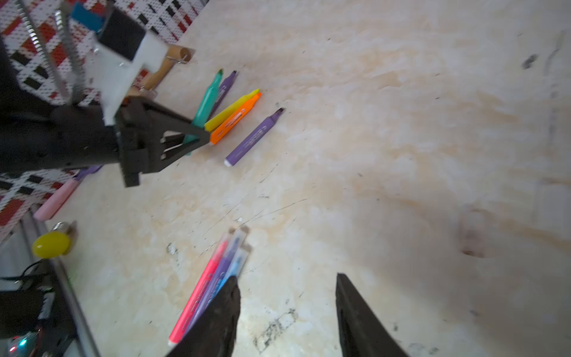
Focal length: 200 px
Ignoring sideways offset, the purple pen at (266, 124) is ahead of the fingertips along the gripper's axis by 25.7 centimeters.
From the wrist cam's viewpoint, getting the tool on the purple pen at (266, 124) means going up.
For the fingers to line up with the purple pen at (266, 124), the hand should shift 3.6 centimeters to the left.
